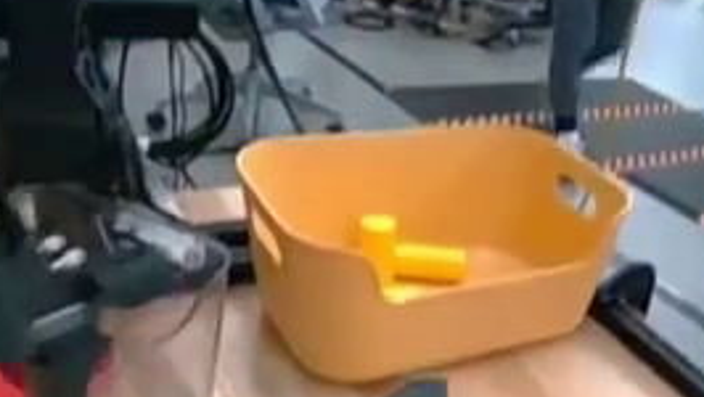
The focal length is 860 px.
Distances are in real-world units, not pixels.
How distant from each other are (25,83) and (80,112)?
0.117 feet

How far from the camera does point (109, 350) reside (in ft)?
1.237

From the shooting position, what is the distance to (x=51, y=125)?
0.623 metres

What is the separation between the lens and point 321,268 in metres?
0.573

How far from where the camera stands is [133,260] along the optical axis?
383 millimetres

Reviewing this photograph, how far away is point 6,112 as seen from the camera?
612 mm

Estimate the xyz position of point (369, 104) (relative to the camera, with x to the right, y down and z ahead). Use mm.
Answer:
(97, -416, 3982)

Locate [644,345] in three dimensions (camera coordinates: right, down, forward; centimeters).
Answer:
(23.6, 11.8, 66.3)

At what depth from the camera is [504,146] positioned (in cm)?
77.9

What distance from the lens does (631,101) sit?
176.59 inches

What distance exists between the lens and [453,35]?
5274mm

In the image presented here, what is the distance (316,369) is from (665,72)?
4.781 m

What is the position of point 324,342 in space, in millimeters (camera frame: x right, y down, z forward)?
(-17, 99, 603)

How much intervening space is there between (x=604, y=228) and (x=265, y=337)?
27.4 centimetres

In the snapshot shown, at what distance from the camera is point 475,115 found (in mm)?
4033

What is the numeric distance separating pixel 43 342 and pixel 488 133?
19.39 inches

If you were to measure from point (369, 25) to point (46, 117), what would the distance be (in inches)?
187.28
